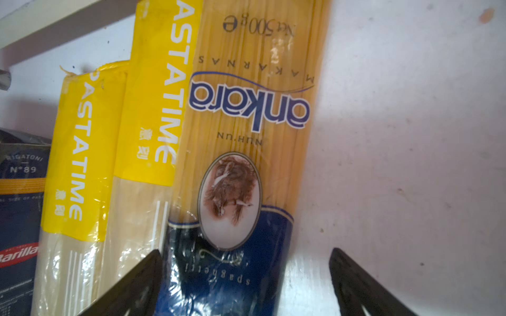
Prompt: How far should I advance the hand so its fingertips are level with the ankara bag at (x=240, y=164)? Answer in a sentence.
Response: The along-axis distance from the fingertips to the ankara bag at (x=240, y=164) works out to 3.3 centimeters.

Prompt: In the gripper frame, how far must I translate up or down so I'm aligned with the ankara bag at (x=240, y=164)? Answer in a sentence.
Response: Relative to where the jaws point in the wrist view, the ankara bag at (x=240, y=164) is 3.5 centimeters up.

